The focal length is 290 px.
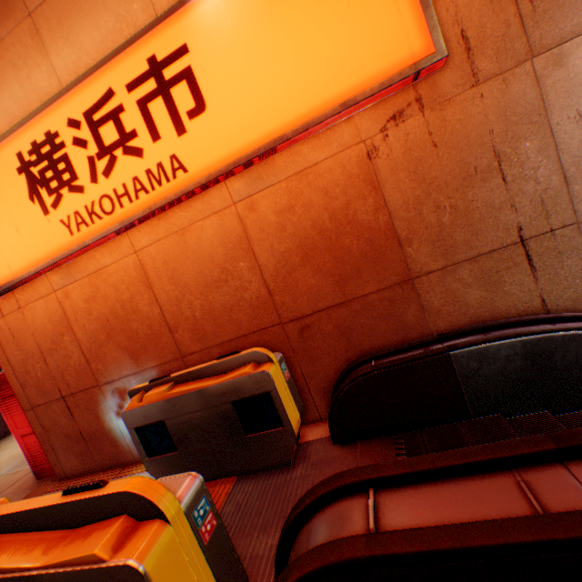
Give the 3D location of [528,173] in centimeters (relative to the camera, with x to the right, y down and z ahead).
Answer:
(218, -108, 266)

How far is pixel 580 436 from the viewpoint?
103 centimetres

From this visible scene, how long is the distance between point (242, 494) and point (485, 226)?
3.53m

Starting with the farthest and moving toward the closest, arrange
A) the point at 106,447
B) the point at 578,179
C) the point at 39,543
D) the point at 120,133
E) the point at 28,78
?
the point at 106,447, the point at 28,78, the point at 120,133, the point at 578,179, the point at 39,543

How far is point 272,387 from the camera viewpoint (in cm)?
289

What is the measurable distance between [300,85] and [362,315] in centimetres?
239

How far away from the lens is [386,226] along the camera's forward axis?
3.02 meters

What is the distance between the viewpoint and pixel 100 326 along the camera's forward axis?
4.09 meters

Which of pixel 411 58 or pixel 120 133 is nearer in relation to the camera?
pixel 411 58

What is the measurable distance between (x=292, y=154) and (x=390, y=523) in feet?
10.1

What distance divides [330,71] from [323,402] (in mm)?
3493

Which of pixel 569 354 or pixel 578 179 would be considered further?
pixel 578 179

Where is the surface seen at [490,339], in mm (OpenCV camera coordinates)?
(1732, 422, 2525)

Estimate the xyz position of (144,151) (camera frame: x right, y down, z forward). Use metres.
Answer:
(-1.64, -1.56, 3.25)

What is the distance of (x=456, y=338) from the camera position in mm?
2881

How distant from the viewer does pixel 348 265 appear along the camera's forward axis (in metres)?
3.17

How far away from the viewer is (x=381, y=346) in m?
3.26

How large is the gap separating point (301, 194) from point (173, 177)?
1.44 meters

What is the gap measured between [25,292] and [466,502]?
563cm

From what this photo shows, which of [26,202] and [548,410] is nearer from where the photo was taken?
[548,410]

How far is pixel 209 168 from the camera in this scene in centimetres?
312

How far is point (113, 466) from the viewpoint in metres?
4.54

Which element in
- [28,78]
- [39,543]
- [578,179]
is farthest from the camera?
[28,78]
